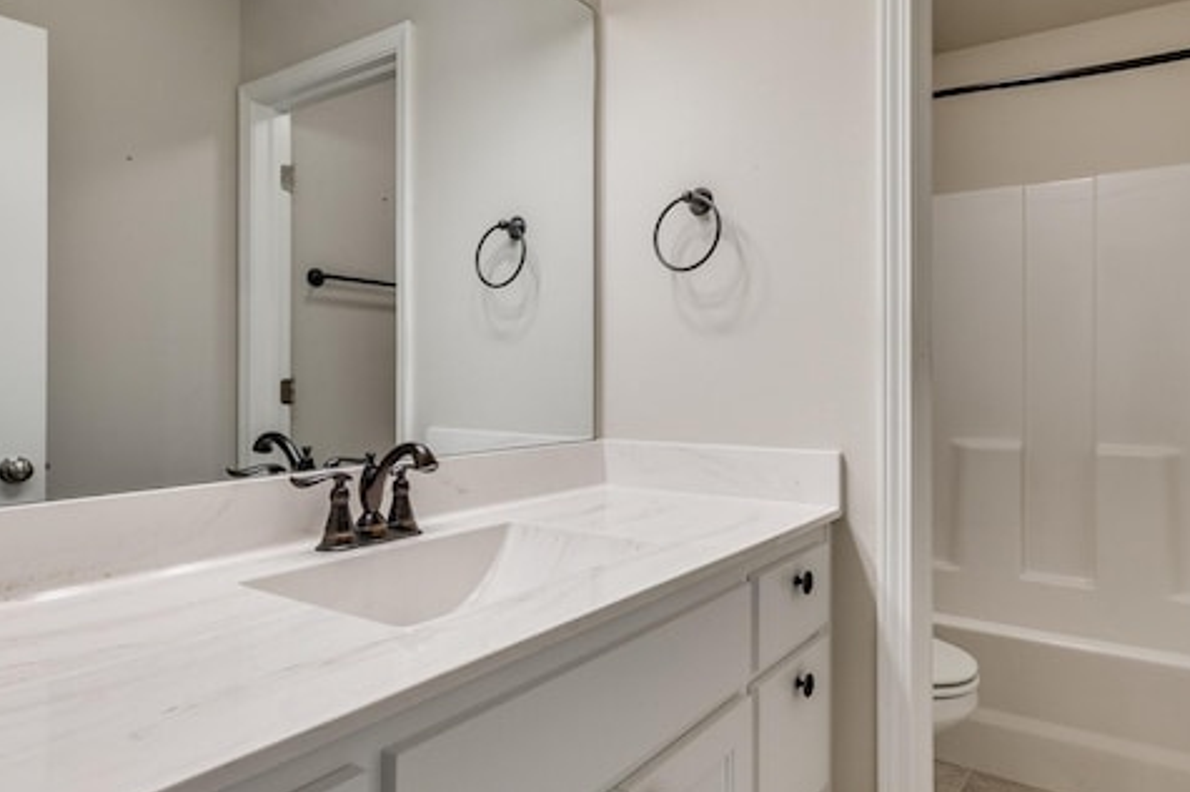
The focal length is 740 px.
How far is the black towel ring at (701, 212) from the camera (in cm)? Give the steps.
Edge pixels: (688, 189), (688, 274)
Real size ~ 17.3 cm
Apparent size = 274 - 189 = 85 px
Distance from the camera = focal length * real size / apparent size = 740 * 17.3 / 85 = 150.6 cm
